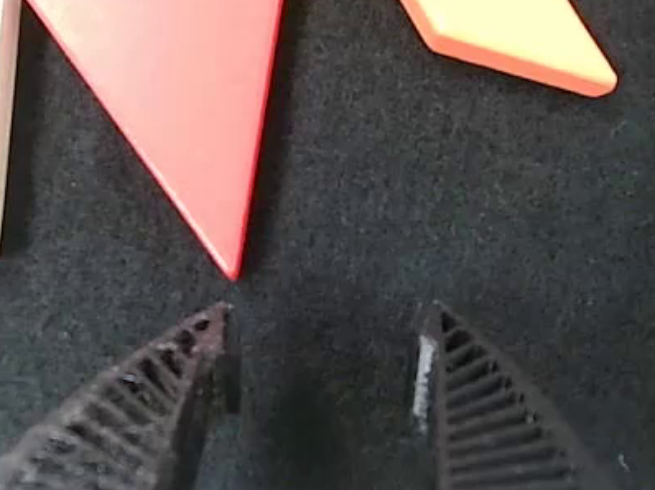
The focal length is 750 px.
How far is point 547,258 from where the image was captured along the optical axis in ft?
0.50

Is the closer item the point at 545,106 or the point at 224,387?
the point at 224,387

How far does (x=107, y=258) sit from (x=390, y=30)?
0.240 feet

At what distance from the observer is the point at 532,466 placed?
0.09 metres

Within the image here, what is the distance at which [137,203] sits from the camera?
14.4 cm

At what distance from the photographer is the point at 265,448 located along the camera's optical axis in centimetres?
14.5

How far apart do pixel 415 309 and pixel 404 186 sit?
2.5cm

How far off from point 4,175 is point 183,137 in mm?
37

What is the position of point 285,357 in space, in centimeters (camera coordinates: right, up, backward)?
(-0.8, -2.2, -14.6)

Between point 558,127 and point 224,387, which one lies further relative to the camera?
point 558,127

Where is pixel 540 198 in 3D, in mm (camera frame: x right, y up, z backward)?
(43, 10, -154)

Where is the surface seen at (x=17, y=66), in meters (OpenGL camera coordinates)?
(-0.061, 0.035, -0.144)

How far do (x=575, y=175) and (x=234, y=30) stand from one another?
7.4 centimetres

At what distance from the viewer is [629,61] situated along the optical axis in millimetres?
156

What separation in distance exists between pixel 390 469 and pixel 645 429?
0.05 metres

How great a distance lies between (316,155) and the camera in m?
0.15

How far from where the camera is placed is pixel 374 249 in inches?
5.89

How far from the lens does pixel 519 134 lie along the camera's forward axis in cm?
15.4

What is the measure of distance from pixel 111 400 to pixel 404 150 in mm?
77

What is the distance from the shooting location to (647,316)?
0.15 meters
